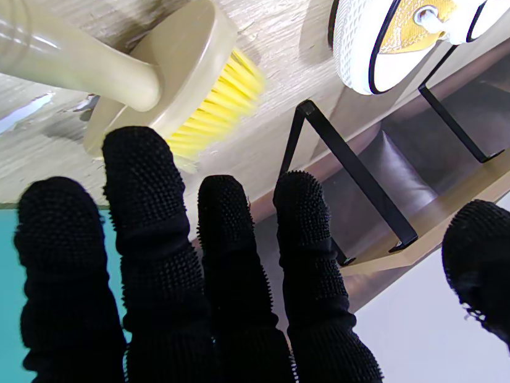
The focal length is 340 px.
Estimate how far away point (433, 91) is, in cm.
54.1
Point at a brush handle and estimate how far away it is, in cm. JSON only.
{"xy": [1, 35], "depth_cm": 8.1}
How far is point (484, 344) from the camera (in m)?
0.446
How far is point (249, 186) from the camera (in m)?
0.427
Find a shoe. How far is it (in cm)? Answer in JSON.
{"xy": [388, 26], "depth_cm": 17.7}
